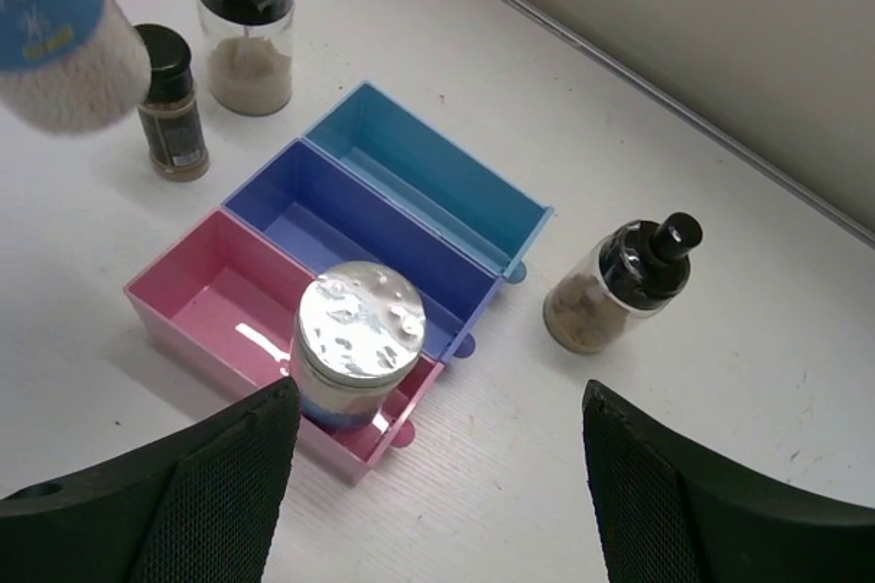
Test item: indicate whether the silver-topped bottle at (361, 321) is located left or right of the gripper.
Left.
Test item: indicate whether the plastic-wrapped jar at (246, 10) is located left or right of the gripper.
Left.
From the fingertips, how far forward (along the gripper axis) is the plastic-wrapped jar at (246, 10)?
31.5 cm.
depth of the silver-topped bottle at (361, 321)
24.7 cm.
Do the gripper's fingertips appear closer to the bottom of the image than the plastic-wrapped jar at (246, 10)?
Yes.
